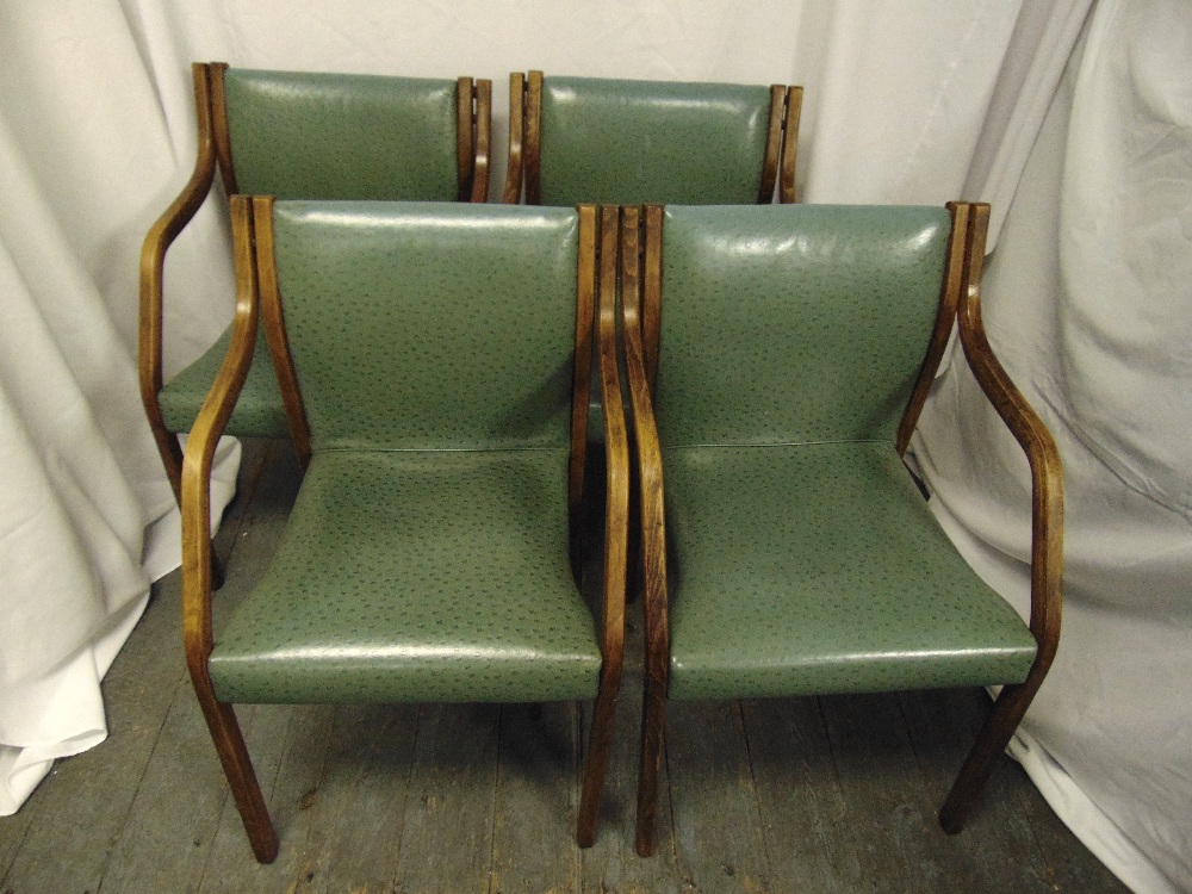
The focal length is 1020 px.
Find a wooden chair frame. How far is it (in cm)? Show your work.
Location: (215, 424)
Endpoints: (210, 730), (615, 210)
Size in pixels = sqrt((615 - 210)^2 + (730 - 210)^2) = 659 px
Real size: about 89.1 cm
Depth = focal length * real size / size in pixels = 1020 * 89.1 / 659 = 137.9 cm
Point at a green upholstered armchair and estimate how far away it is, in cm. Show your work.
Location: (416, 472)
Endpoints: (268, 858), (449, 205)
Size in pixels = sqrt((449 - 268)^2 + (858 - 205)^2) = 678 px
Real size: about 94.9 cm
Depth = focal length * real size / size in pixels = 1020 * 94.9 / 678 = 142.8 cm
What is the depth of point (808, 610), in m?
1.339
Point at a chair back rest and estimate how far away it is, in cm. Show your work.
Location: (430, 323)
Endpoints: (280, 292), (573, 352)
Size in pixels = sqrt((573 - 280)^2 + (352 - 292)^2) = 299 px
Real size: about 42.9 cm
Depth = focal length * real size / size in pixels = 1020 * 42.9 / 299 = 146.3 cm
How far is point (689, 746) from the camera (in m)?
1.643
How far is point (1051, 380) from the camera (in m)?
1.677
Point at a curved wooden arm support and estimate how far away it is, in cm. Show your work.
Location: (200, 548)
Endpoints: (234, 200), (258, 858)
Size in pixels = sqrt((258 - 234)^2 + (858 - 200)^2) = 658 px
Real size: about 84.5 cm
Depth = focal length * real size / size in pixels = 1020 * 84.5 / 658 = 131.0 cm
